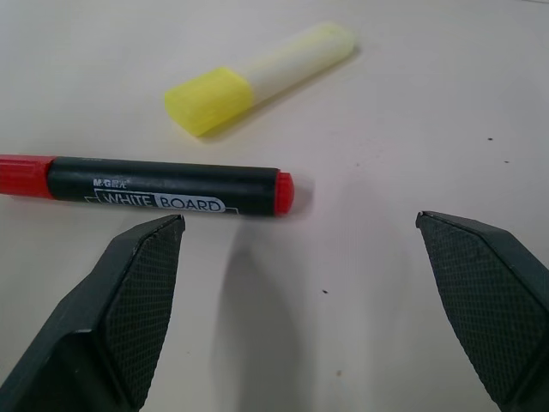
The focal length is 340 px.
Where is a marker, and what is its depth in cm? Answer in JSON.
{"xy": [163, 186], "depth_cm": 12.2}
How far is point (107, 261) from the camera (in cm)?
6.8
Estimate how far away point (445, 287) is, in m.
0.086
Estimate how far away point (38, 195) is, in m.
0.129
